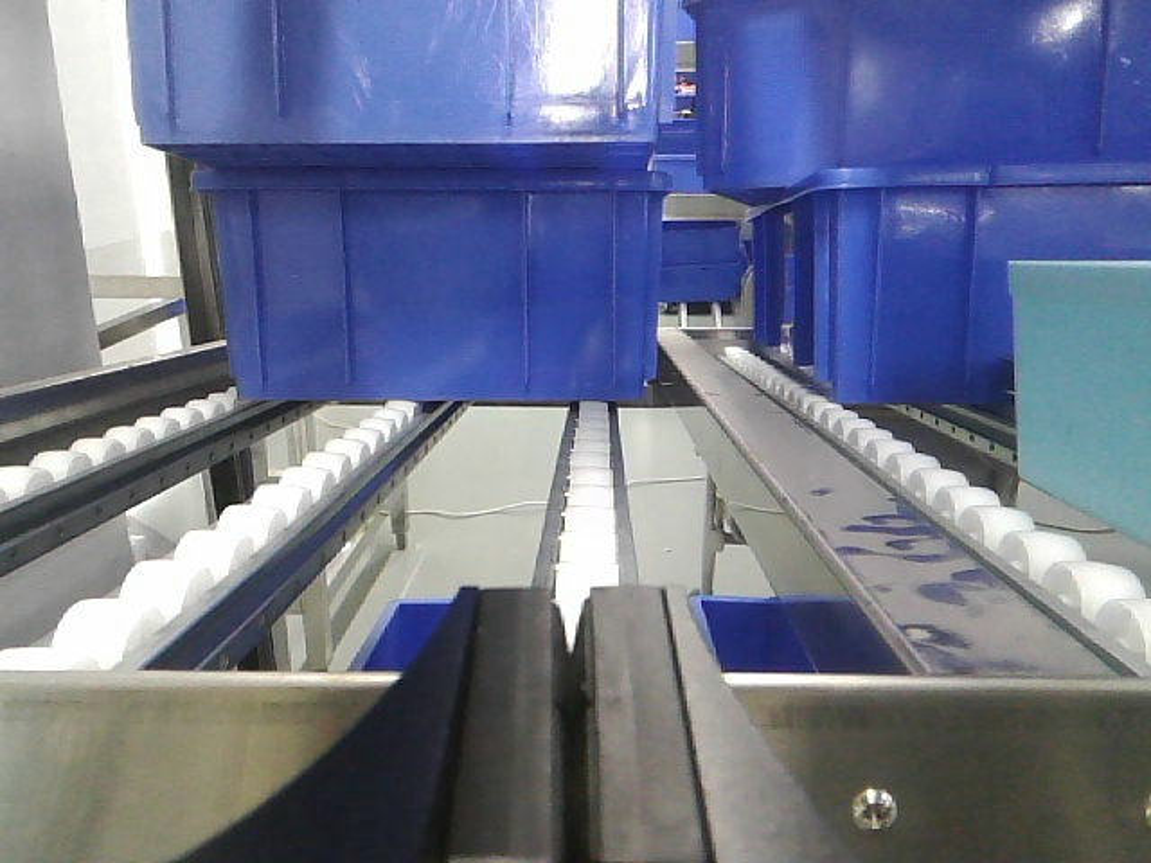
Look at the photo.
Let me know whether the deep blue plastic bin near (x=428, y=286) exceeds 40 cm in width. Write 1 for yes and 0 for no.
0
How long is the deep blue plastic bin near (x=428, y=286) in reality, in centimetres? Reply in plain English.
The estimate for the length of the deep blue plastic bin near (x=428, y=286) is 31 cm.
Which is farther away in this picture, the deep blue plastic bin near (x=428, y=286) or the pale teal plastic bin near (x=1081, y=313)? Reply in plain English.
Of the deep blue plastic bin near (x=428, y=286) and the pale teal plastic bin near (x=1081, y=313), the more distant from the viewpoint is the deep blue plastic bin.
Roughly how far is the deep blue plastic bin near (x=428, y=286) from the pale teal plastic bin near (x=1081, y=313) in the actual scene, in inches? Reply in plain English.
Measured in 3D, the distance from the deep blue plastic bin near (x=428, y=286) to the pale teal plastic bin near (x=1081, y=313) is 16 in.
